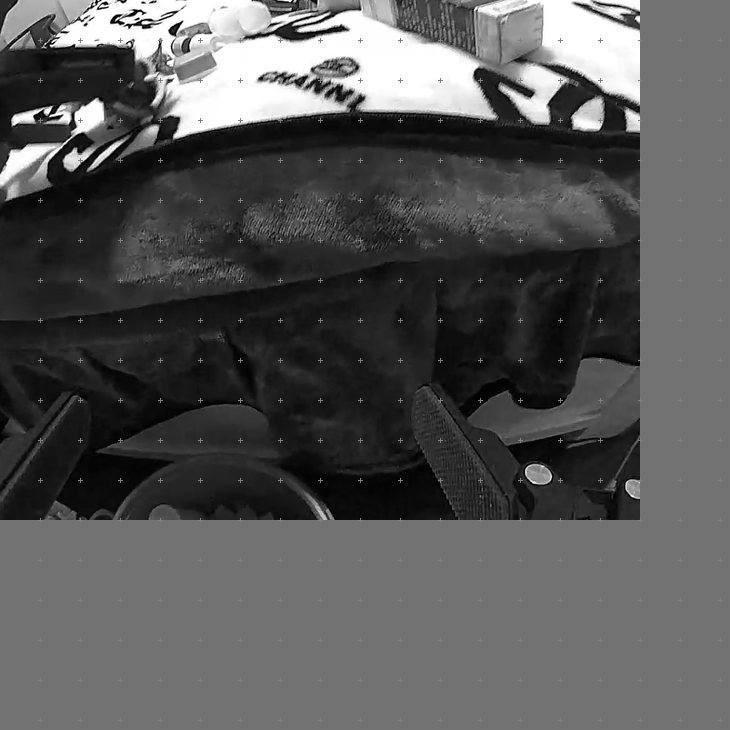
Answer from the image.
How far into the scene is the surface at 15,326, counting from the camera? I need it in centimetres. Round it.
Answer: around 21 centimetres
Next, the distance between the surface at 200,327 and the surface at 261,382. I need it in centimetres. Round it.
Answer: around 5 centimetres
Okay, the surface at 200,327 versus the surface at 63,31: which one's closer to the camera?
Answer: the surface at 200,327
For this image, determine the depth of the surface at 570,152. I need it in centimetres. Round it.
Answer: around 16 centimetres
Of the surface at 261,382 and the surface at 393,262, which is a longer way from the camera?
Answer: the surface at 261,382
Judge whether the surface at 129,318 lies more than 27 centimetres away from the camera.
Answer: no
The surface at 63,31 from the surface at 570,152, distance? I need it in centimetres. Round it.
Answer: around 123 centimetres
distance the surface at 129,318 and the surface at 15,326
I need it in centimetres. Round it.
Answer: around 10 centimetres
